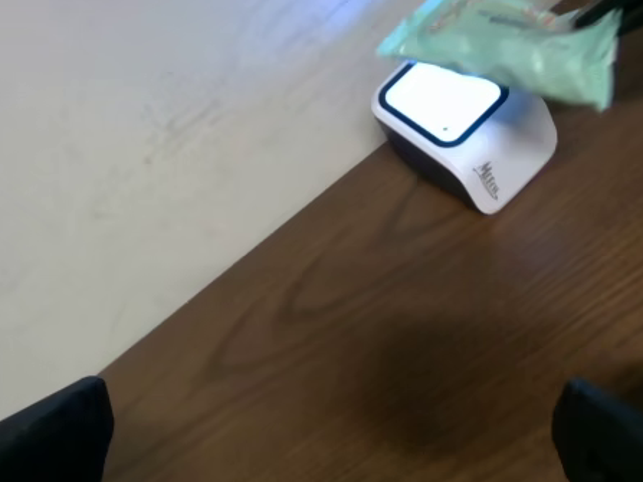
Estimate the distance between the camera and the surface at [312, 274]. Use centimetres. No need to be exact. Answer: About 43 cm.
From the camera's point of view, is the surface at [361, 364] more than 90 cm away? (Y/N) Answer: N.
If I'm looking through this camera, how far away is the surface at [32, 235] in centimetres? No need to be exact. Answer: About 39 cm.
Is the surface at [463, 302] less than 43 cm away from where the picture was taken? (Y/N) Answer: Y.
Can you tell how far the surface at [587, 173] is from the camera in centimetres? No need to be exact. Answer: About 35 cm.
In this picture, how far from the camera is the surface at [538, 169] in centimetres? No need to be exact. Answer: About 36 cm.
